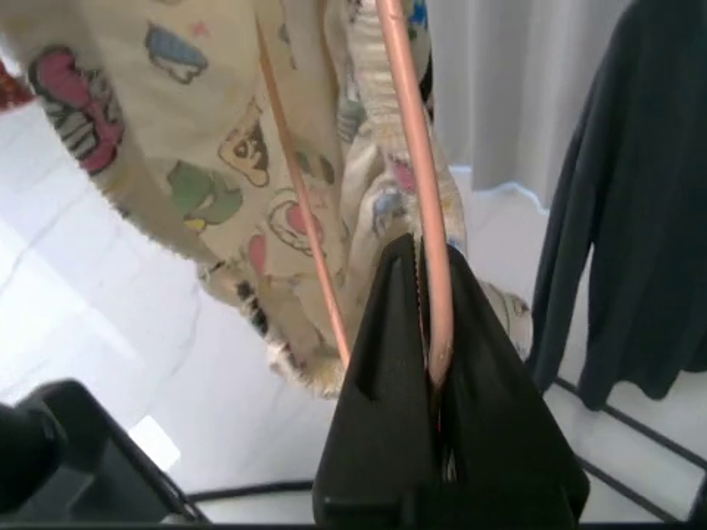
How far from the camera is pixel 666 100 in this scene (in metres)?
0.359

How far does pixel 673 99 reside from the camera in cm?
35.7

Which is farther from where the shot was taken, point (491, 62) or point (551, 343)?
point (491, 62)

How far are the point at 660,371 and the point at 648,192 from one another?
37.2 cm

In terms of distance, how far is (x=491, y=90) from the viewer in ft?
4.308

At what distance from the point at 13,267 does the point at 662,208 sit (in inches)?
77.69

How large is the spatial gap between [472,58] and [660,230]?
970mm

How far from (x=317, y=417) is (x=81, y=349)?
2.530ft

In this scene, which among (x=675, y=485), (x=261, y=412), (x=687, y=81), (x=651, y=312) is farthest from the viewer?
(x=261, y=412)

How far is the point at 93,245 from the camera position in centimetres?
172.1

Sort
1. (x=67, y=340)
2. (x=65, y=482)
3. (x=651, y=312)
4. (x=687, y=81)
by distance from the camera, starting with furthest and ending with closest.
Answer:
(x=67, y=340)
(x=651, y=312)
(x=65, y=482)
(x=687, y=81)

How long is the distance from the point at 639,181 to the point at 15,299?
184.0 cm

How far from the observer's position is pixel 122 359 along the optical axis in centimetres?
137.9

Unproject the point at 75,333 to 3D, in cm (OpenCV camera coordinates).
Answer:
(-84.8, 20.9, 147.2)

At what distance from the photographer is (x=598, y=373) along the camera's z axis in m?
0.690

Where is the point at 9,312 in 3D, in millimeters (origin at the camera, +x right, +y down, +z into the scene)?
(-1119, 156, 1574)

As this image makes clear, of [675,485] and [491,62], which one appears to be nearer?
[675,485]

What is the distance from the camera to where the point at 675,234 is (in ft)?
1.531

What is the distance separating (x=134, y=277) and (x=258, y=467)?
2.671ft

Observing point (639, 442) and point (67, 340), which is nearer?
point (639, 442)

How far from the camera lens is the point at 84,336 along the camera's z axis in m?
1.459

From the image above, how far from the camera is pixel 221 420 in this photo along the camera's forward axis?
1.205 meters

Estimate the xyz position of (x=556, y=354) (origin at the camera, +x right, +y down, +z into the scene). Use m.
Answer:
(0.273, 0.120, 0.624)
